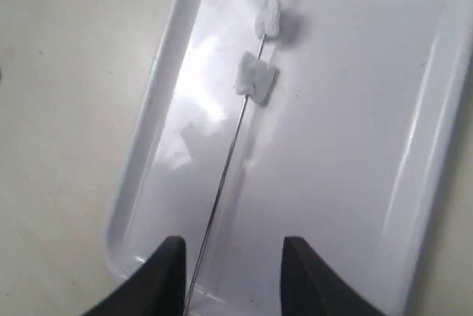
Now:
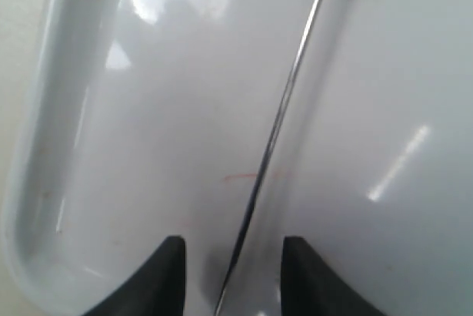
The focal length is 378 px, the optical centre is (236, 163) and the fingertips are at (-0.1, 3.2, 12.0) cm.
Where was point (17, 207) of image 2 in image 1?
[110, 217]
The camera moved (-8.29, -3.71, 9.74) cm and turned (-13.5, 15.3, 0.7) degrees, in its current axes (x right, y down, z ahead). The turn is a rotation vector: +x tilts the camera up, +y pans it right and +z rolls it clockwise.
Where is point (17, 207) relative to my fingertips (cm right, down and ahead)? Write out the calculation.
Match in image 1: (110, 217)
Lens distortion: small
With the camera's turn undone = (110, 217) rotated by (13.5, -15.3, -0.7) degrees = (-15, 131)
Shift in y = 131 − 207 = -76 px
Pixels from centre = 131 − 163 = -32 px
Depth = (focal length × move down − pixels from centre × move ahead) ÷ shift = (378 × (-3.71) − (-32) × 9.74) ÷ (-76) = (-1402.38 − (-311.68)) ÷ (-76) = -1090.7 ÷ (-76) = 14.4 cm
Right of the camera = (x − centre x) × depth ÷ focal length = (17 − 236) × 14.4 ÷ 378 = -8.3 cm
Down from the camera = (y − centre y) × depth ÷ focal length = (207 − 163) × 14.4 ÷ 378 = 1.7 cm
Offset = (right, down, depth) − fingertips = (-8.3, 1.7, 14.4) − (-0.1, 3.2, 12.0) = (-8.2, -1.5, 2.4) cm
If I closed now, would that point be between the fingertips? no
